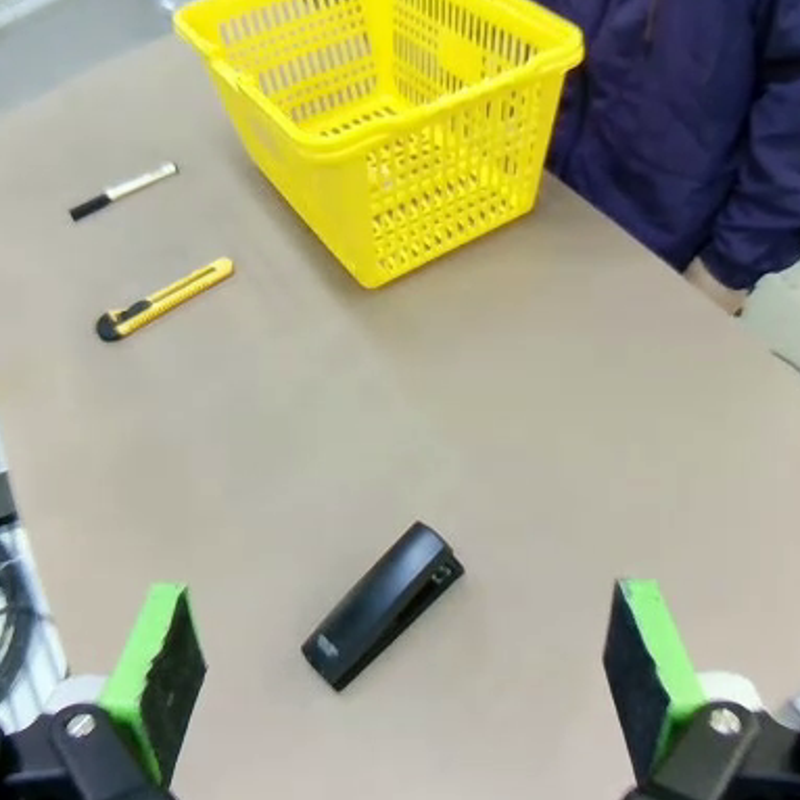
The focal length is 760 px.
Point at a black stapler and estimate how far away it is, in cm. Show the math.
Pixel: (418, 569)
Opposite edges: (317, 670), (443, 544)
Apparent size = √((443 − 317)² + (670 − 544)²) = 178 px
Actual size ≈ 11.0 cm
Distance = focal length × actual size ÷ apparent size = 760 × 11.0 ÷ 178 = 47.0 cm
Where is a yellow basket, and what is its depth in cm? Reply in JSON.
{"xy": [389, 88], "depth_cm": 85.3}
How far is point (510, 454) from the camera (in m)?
0.553
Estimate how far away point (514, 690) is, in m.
0.443
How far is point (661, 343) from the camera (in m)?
0.599
